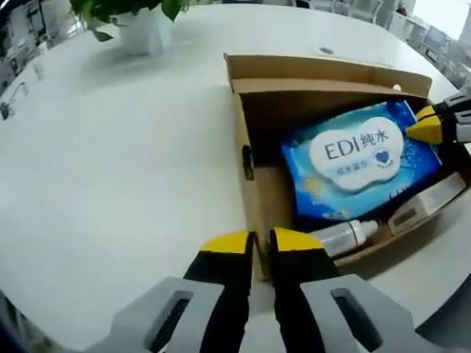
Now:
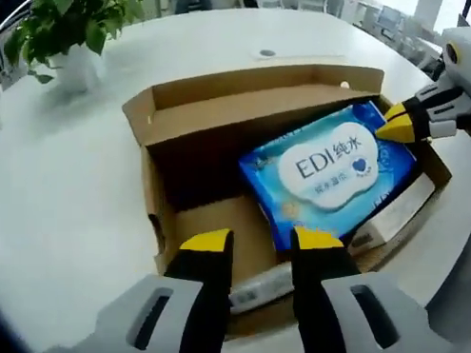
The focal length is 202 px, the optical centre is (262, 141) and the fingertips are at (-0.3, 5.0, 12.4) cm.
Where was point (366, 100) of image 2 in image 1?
[401, 99]
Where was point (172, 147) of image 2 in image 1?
[254, 102]
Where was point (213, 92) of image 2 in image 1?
[281, 73]
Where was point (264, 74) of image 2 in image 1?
[327, 66]
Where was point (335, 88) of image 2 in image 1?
[387, 88]
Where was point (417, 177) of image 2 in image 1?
[443, 178]
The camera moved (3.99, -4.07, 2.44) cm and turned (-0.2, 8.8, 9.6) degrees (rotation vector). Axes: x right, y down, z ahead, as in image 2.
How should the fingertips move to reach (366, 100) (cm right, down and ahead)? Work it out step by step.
Same point in image 1: (401, 99)
Lens distortion: too large to triangulate
Depth by eye ≈ 23.5 cm
Right of the camera ≈ 13.7 cm
Down from the camera ≈ -5.3 cm
From the fingertips = (right, down, depth) - fingertips = (13.7, -5.3, 23.5) - (-0.3, 5.0, 12.4) = (14.0, -10.3, 11.1) cm
Between the fingers? no
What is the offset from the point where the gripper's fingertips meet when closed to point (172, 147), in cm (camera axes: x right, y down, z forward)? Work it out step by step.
Same point in image 1: (254, 102)
Lens distortion: too large to triangulate
Depth by eye ≈ 16.1 cm
Right of the camera ≈ -7.7 cm
Down from the camera ≈ 0.5 cm
From the fingertips = (right, down, depth) - fingertips = (-7.7, 0.5, 16.1) - (-0.3, 5.0, 12.4) = (-7.4, -4.5, 3.7) cm
Between the fingers? no
